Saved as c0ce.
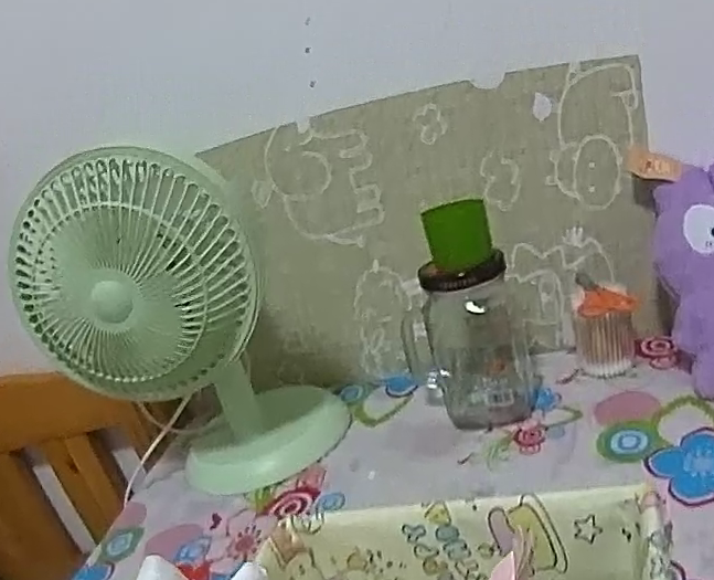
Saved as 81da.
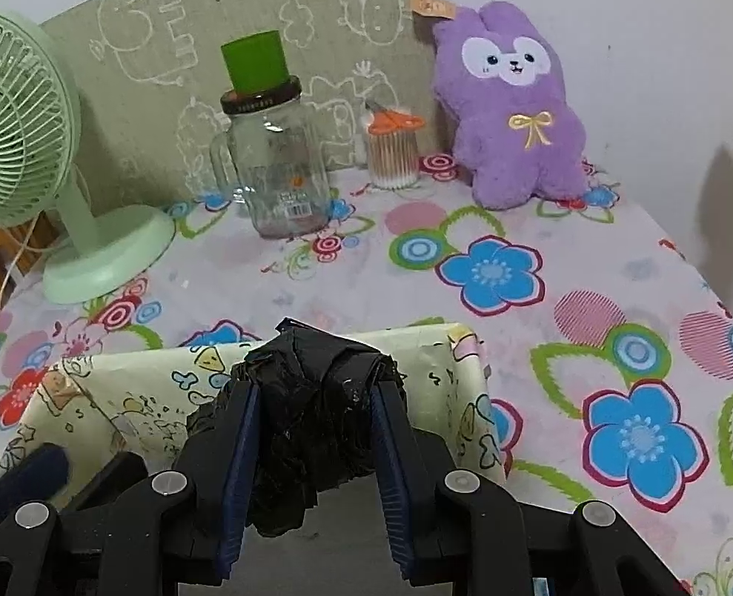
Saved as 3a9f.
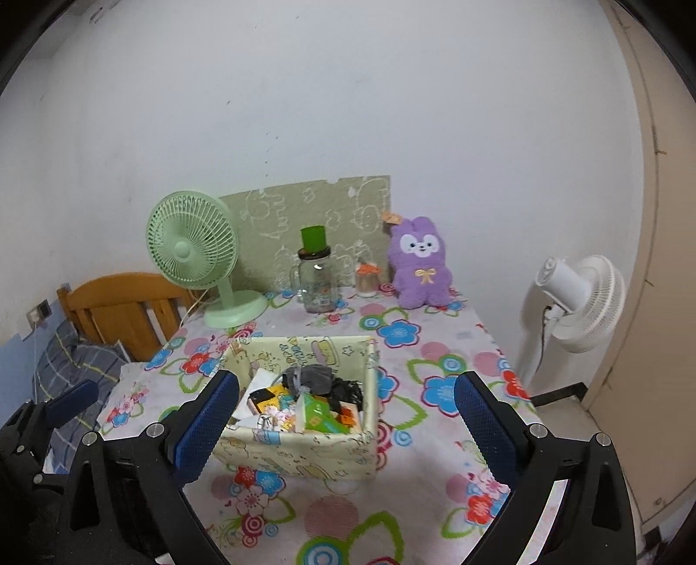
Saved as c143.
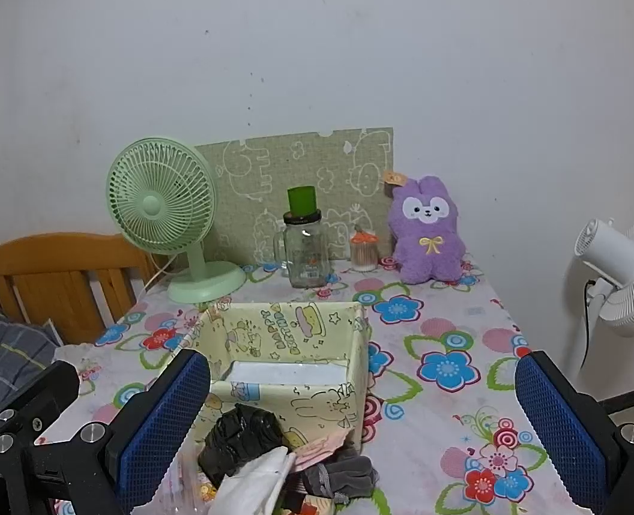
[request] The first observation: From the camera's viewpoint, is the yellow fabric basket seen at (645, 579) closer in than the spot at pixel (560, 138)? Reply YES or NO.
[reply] YES
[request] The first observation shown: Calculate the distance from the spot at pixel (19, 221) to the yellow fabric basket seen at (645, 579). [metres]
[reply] 0.503 metres
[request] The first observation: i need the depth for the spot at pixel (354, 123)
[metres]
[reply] 0.649 metres
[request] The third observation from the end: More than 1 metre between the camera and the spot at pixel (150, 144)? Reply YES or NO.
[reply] NO
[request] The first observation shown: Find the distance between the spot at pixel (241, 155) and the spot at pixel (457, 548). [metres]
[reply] 0.487 metres
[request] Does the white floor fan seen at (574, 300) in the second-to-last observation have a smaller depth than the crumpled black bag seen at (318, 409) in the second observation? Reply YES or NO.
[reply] NO
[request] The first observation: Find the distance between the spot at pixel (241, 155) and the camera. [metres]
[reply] 0.685 metres
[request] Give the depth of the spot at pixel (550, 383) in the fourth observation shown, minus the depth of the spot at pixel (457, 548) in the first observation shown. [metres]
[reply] -0.230 metres
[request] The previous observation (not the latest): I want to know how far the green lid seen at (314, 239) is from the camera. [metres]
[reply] 0.538 metres
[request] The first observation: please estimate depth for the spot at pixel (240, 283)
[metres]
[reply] 0.510 metres
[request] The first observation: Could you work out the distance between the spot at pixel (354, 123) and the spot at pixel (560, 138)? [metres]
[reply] 0.193 metres
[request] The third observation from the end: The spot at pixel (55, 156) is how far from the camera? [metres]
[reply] 0.299 metres
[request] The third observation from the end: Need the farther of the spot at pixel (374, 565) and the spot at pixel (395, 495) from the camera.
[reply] The spot at pixel (374, 565)
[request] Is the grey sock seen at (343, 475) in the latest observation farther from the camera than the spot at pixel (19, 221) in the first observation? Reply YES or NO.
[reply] NO
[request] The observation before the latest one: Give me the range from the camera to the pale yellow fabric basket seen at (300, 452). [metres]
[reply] 0.218 metres
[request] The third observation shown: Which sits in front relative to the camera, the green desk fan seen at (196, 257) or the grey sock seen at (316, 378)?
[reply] The grey sock
